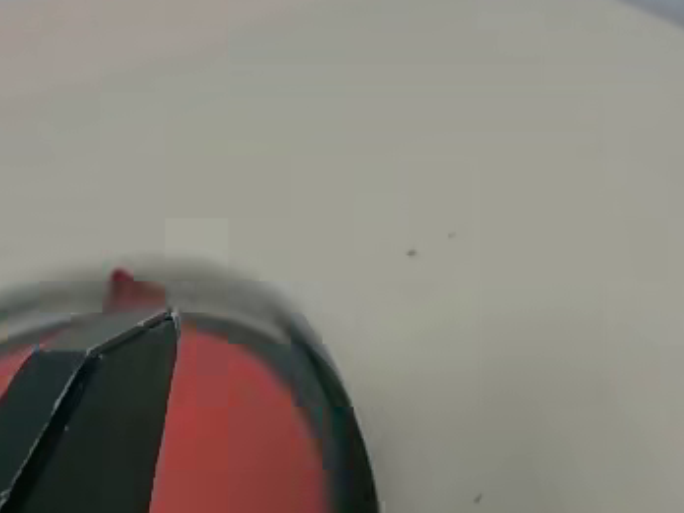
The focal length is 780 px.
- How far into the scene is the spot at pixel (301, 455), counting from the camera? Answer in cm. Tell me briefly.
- The spot at pixel (301, 455) sits about 20.9 cm away.
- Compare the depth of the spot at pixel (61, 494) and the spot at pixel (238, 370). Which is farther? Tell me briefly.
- It's the spot at pixel (238, 370).
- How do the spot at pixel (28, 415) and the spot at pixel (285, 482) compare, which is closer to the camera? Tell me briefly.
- Looks like the spot at pixel (28, 415).
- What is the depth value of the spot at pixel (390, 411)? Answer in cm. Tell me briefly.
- About 22.8 cm.
